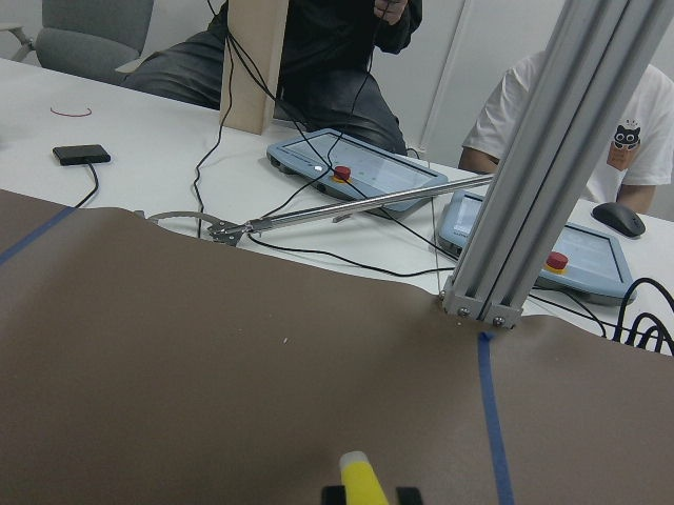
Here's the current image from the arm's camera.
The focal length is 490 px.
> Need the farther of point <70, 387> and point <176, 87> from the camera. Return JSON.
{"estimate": "point <176, 87>"}
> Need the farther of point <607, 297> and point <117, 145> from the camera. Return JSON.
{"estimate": "point <117, 145>"}
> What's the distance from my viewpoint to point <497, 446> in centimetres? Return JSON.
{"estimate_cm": 33.4}
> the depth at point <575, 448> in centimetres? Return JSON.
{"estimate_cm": 34.6}
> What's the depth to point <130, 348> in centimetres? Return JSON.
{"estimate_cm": 33.9}
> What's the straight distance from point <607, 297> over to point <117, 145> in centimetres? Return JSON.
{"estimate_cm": 83.2}
